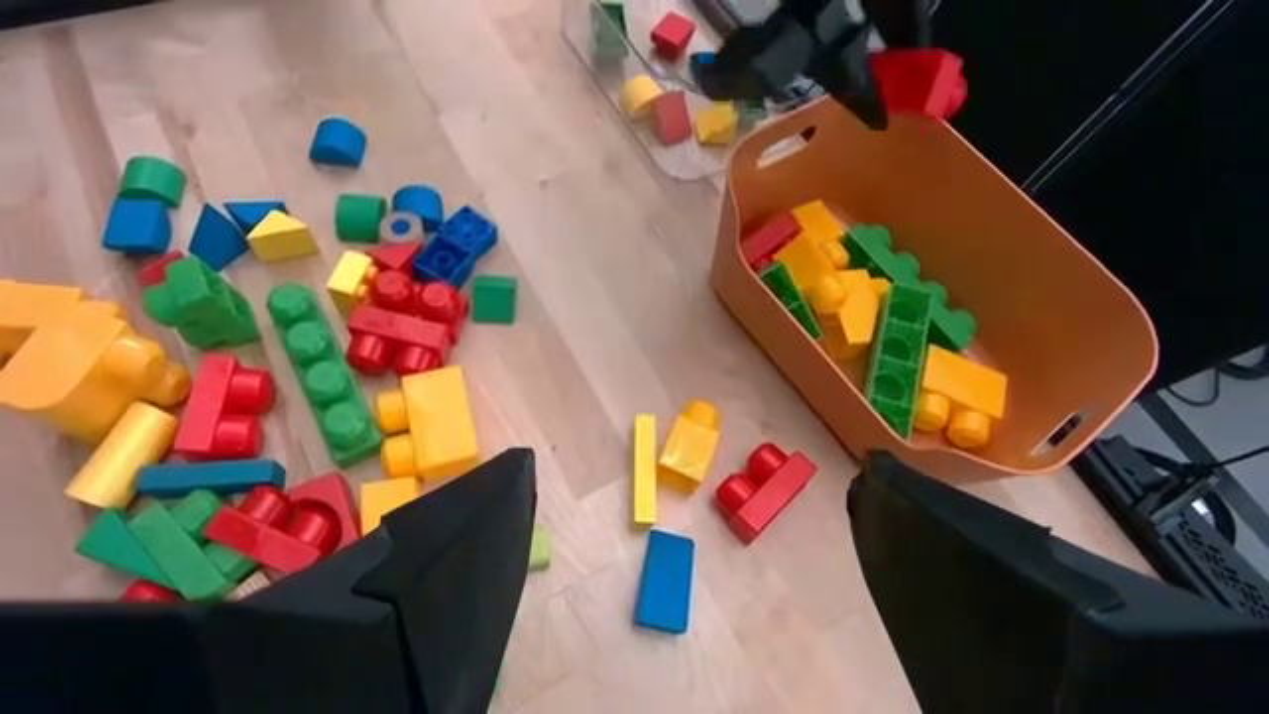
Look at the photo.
Q: In terms of the image's left and right, which way does the small green block at (x=338, y=403) go to reach the blue block at (x=663, y=607)?
A: Right.
Q: In the robot's view, is the blue block at (x=663, y=607) wider than 1.8 cm? True or false?
A: True.
Q: The small green block at (x=338, y=403) won't move. To reach it, does the blue block at (x=663, y=607) go up or down in the image?
A: Up.
